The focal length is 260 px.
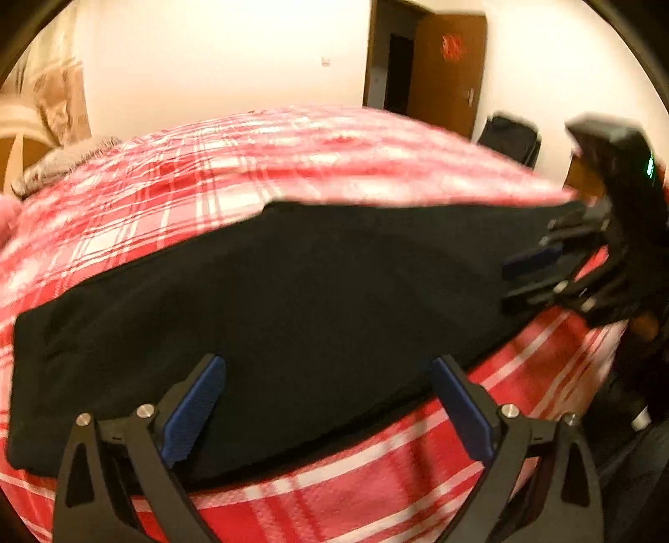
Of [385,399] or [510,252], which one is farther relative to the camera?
[510,252]

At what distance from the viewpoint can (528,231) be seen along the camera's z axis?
23.3 cm

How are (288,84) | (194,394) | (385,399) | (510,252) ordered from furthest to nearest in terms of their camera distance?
(288,84) → (510,252) → (385,399) → (194,394)

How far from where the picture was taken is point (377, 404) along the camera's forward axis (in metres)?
0.111

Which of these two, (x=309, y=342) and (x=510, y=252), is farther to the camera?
(x=510, y=252)

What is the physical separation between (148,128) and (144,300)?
221.0 centimetres

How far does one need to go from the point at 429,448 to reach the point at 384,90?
489.7 centimetres

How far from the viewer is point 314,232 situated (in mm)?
177

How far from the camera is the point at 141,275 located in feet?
0.446

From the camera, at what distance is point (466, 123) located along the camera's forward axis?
1.929 metres

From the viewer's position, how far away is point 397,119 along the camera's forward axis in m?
0.974

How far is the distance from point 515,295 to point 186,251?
0.749 ft

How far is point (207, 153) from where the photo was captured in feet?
1.309

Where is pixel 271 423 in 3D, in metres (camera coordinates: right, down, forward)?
(-0.024, 0.060, 0.098)

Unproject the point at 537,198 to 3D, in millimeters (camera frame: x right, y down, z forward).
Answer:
(421, -174, 360)

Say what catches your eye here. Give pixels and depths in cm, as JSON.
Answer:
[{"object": "red plaid bed", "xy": [293, 159], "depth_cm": 37.8}]

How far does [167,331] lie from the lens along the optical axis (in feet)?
0.378

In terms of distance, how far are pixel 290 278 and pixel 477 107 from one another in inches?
114.69
